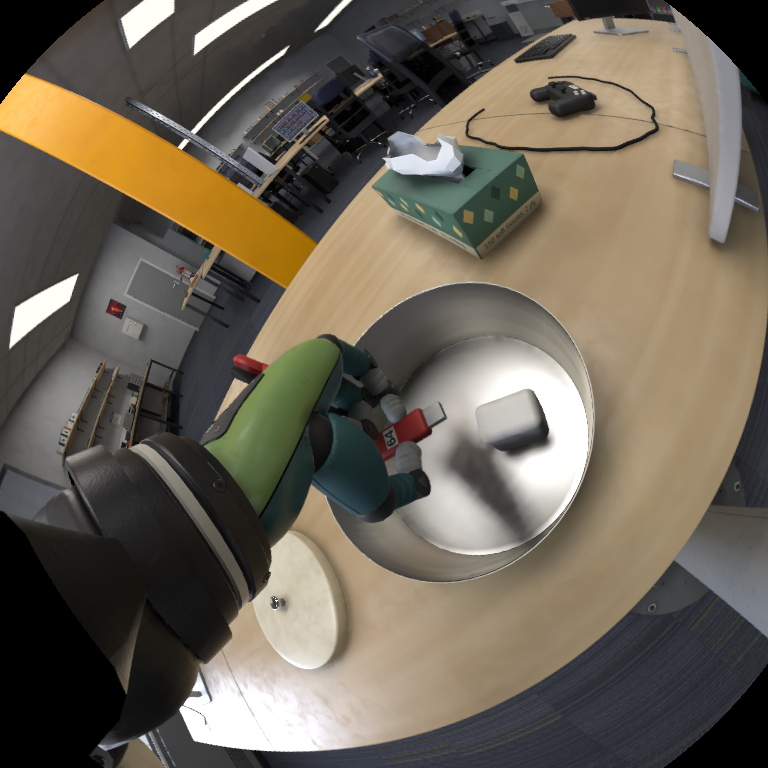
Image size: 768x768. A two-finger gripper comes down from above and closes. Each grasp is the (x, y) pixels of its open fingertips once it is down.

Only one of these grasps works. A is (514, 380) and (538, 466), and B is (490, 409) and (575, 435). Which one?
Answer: A

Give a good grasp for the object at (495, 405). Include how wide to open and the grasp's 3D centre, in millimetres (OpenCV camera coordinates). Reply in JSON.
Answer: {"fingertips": [[491, 382], [544, 471]], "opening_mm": 80, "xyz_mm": [96, 29, 190]}

